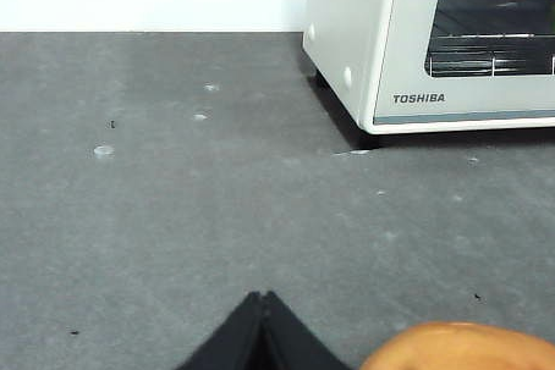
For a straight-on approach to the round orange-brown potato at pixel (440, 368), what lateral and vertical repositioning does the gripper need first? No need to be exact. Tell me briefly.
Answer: About 6 centimetres to the right and 5 centimetres down.
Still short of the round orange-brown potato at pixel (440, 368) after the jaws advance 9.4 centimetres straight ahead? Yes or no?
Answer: No.
